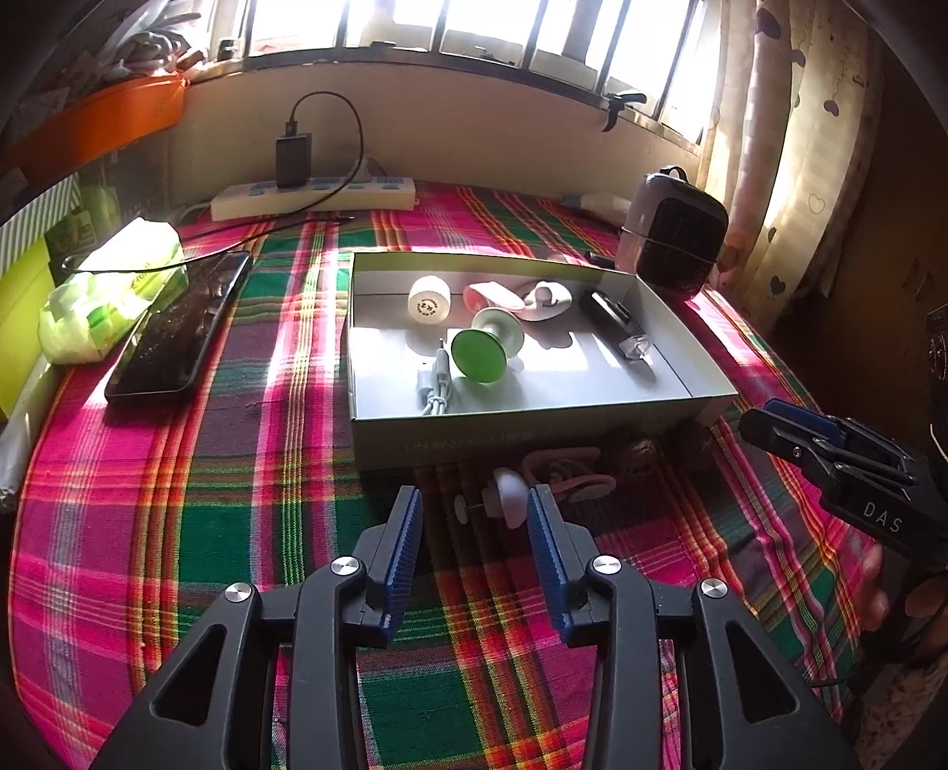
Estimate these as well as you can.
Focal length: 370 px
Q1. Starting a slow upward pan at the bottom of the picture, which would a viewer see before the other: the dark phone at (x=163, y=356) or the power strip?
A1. the dark phone

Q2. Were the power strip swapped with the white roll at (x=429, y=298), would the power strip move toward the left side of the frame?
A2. no

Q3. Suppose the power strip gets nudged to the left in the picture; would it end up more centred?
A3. no

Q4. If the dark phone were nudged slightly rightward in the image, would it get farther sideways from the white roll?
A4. no

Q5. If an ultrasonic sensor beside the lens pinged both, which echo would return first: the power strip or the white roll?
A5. the white roll

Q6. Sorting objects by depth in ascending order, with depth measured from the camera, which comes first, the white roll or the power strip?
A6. the white roll

